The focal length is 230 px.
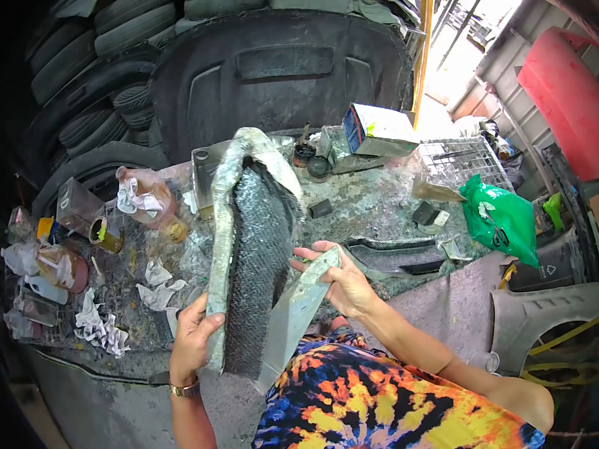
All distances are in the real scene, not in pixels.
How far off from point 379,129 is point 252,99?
1037 mm

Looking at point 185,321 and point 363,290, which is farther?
point 363,290

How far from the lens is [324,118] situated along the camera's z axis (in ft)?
5.04

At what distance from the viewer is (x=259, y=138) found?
321 millimetres

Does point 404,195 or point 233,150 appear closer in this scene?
point 233,150

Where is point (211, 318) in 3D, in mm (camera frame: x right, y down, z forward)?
(-115, 118, 260)

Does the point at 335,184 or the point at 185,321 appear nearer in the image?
the point at 185,321

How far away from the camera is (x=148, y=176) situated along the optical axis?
0.58 meters

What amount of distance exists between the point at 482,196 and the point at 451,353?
82.4cm

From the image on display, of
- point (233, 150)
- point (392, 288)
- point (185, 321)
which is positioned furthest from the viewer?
point (392, 288)

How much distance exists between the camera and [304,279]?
0.39 metres

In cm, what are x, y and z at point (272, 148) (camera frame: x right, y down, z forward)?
(-4.2, -11.3, 33.0)

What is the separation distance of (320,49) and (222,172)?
51.62 inches

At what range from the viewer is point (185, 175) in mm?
815

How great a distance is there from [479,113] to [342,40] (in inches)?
81.68

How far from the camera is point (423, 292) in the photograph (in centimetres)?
144.9

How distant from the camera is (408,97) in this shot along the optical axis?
61.20 inches

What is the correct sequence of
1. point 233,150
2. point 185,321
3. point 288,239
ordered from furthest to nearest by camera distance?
1. point 288,239
2. point 233,150
3. point 185,321

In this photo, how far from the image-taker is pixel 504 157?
149.6 cm

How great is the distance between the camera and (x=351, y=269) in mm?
355

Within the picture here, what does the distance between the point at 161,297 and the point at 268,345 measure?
0.45 m

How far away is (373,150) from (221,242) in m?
0.61

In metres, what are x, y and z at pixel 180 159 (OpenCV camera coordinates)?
(-0.849, -0.450, 1.415)
